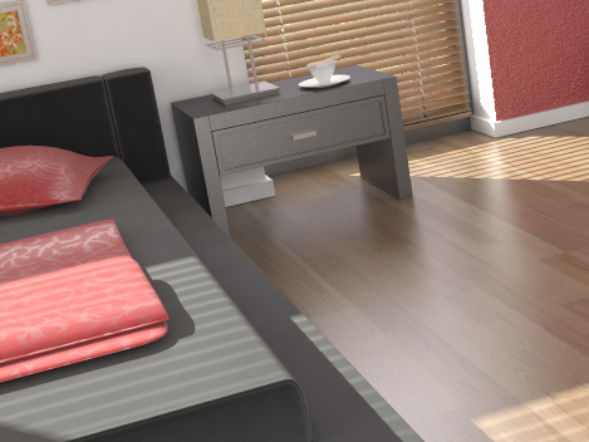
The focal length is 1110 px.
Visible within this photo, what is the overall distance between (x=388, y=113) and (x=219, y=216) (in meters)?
0.67

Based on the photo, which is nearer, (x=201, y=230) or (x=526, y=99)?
(x=201, y=230)

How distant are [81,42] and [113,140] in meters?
0.37

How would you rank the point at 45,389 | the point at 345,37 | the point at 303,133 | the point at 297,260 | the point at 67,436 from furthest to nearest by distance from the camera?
the point at 345,37, the point at 303,133, the point at 297,260, the point at 45,389, the point at 67,436

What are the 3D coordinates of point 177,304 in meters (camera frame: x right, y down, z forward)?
(-0.23, 0.17, 2.23)

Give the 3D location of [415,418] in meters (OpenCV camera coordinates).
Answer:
(0.25, 0.40, 2.27)

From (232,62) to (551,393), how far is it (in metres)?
2.09

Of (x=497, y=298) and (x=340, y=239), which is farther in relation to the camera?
(x=340, y=239)

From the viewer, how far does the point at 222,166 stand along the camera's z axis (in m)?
3.61

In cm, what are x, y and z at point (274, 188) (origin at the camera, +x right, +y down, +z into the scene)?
(-8, -12, 424)

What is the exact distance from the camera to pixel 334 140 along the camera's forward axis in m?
3.70

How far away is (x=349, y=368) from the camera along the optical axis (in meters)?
2.10

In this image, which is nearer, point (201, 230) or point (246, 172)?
point (201, 230)

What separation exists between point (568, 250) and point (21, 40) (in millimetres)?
1943

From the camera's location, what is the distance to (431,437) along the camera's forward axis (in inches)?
85.8

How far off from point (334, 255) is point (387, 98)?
658 mm

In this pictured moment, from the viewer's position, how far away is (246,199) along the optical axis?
410 cm

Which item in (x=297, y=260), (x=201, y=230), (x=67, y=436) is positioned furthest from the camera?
(x=297, y=260)

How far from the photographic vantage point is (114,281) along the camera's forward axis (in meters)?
2.28

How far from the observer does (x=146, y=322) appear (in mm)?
2072

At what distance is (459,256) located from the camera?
316 centimetres

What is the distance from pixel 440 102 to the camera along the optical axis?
4568 mm

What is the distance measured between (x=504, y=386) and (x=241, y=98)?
169 cm
